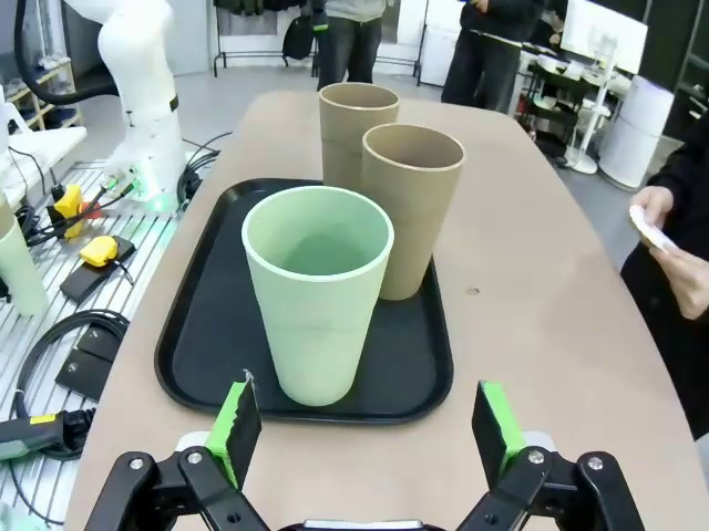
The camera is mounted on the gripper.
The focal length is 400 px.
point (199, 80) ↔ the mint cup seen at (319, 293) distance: 4.089 metres.
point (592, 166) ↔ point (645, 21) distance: 2.423 metres.
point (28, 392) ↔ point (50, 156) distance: 0.650 metres.
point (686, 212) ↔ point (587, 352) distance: 0.320 metres.
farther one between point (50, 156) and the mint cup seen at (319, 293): Point (50, 156).
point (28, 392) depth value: 0.419 metres.
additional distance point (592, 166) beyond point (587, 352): 2.331 metres.
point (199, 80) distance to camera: 3.441 metres.
